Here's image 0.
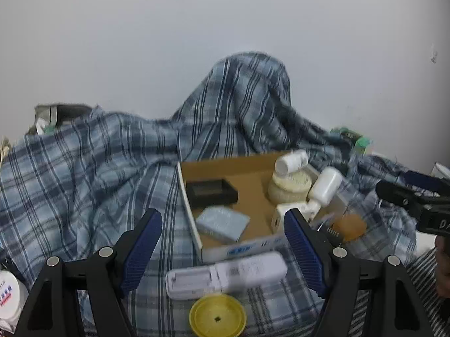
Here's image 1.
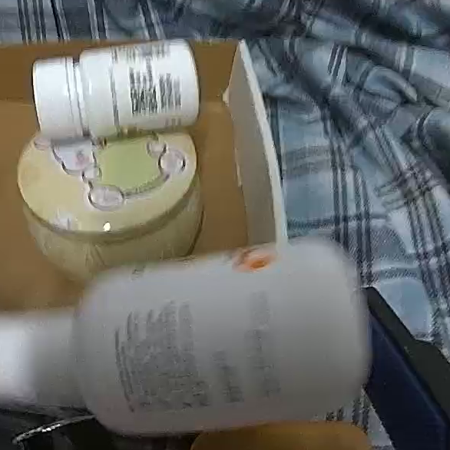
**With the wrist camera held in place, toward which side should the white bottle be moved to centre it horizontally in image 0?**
Left

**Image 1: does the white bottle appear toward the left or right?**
Left

